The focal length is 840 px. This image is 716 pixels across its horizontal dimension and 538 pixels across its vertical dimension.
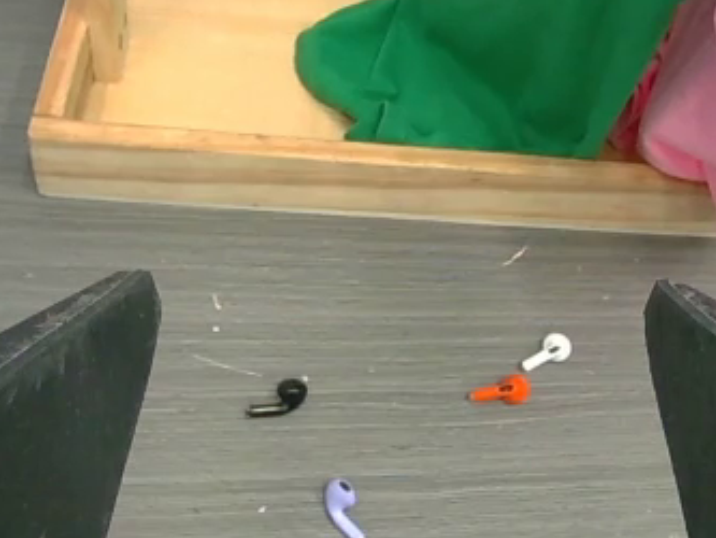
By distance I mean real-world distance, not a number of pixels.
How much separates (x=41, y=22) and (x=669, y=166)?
42.8 cm

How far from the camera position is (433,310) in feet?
1.617

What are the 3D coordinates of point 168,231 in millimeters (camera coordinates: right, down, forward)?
(-109, -22, 496)

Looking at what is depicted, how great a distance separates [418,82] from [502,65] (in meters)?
0.074

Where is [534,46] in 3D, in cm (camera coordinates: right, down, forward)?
(10.4, -13.2, 48.5)

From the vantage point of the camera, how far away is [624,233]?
0.551 meters

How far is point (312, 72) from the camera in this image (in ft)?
1.862

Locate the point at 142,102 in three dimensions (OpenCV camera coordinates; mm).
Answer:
(-138, -108, 546)

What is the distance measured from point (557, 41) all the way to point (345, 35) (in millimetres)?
181

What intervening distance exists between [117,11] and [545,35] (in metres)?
0.262

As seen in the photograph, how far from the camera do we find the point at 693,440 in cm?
12.5

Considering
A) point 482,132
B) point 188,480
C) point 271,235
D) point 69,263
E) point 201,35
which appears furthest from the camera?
point 201,35

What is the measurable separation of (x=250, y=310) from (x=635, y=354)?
0.744 ft

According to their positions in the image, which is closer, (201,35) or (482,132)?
(482,132)

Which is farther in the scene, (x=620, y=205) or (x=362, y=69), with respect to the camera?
(x=362, y=69)

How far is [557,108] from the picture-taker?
1.652 ft

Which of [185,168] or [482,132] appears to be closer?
[185,168]

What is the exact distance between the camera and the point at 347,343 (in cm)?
47.2

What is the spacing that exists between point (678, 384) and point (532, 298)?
0.381m

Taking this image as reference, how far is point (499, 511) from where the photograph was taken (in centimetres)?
42.9

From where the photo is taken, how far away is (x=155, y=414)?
0.432m

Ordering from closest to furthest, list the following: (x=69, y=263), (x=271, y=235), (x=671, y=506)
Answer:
1. (x=671, y=506)
2. (x=69, y=263)
3. (x=271, y=235)

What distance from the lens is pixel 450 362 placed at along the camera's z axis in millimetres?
474
